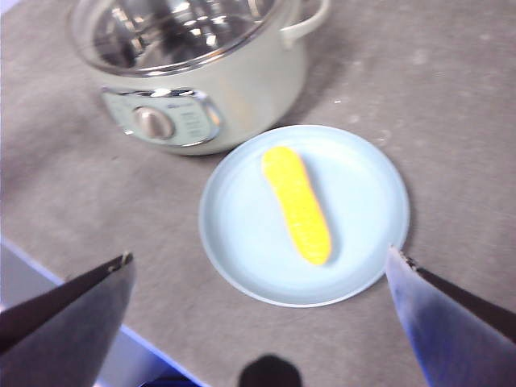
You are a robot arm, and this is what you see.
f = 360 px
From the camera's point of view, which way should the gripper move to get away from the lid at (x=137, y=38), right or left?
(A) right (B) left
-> (A) right
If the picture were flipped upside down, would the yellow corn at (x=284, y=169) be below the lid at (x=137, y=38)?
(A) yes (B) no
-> (B) no
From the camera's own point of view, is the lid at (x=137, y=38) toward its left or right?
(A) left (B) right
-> (A) left
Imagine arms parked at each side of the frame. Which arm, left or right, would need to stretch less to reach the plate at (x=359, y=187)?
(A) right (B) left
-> (A) right
